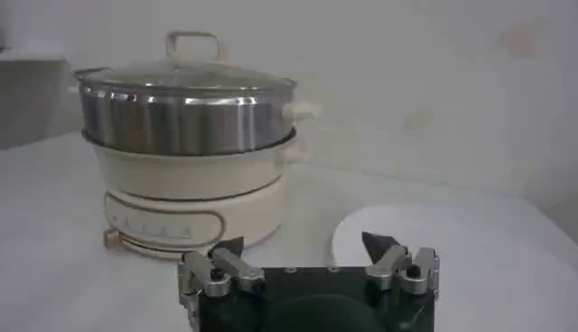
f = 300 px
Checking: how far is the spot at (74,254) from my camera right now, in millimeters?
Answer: 385 mm
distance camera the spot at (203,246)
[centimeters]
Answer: 37.4 cm
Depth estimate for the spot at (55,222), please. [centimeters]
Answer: 44.6 cm
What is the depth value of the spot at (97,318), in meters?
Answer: 0.302 m
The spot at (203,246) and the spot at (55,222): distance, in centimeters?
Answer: 25.7 cm
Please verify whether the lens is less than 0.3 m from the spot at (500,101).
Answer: No
